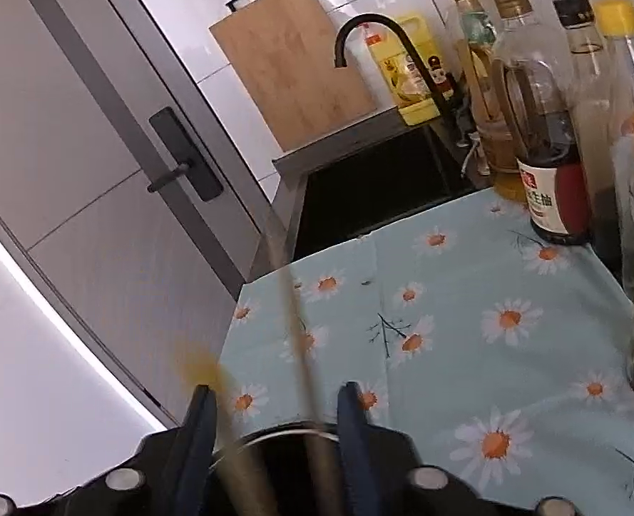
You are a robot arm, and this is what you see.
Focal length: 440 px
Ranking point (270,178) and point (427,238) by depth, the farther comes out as point (270,178).
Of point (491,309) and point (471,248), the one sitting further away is point (471,248).
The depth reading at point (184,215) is 121.0 centimeters.
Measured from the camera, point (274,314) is 57.9 centimeters away.
